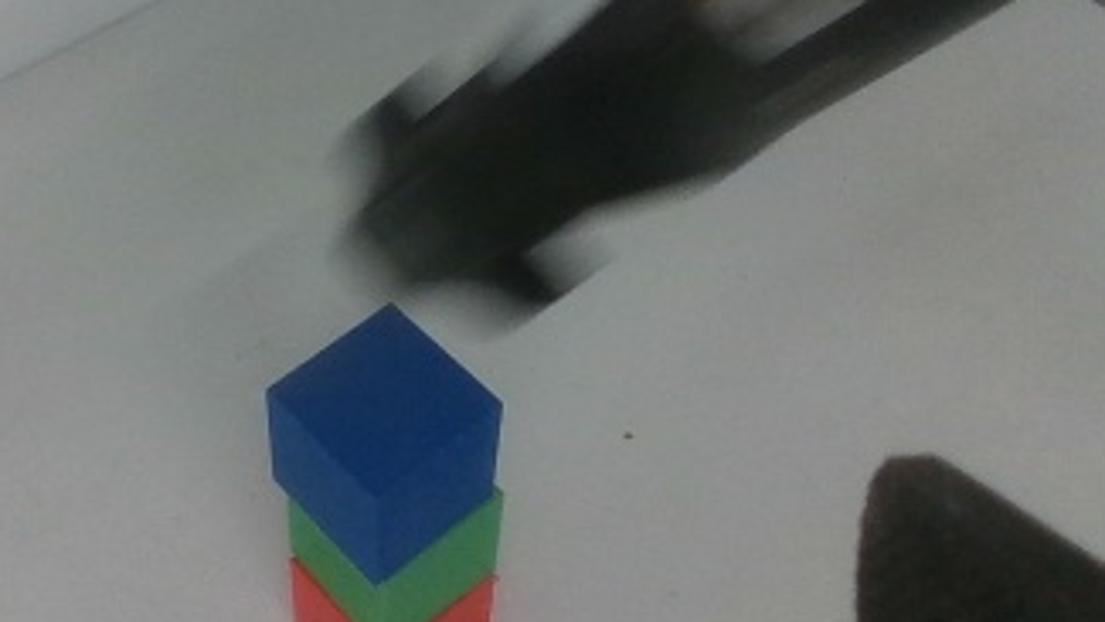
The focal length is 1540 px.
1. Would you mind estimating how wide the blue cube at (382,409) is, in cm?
6.4 centimetres
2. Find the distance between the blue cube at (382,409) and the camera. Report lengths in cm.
44.5 centimetres
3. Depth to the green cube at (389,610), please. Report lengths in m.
0.479 metres
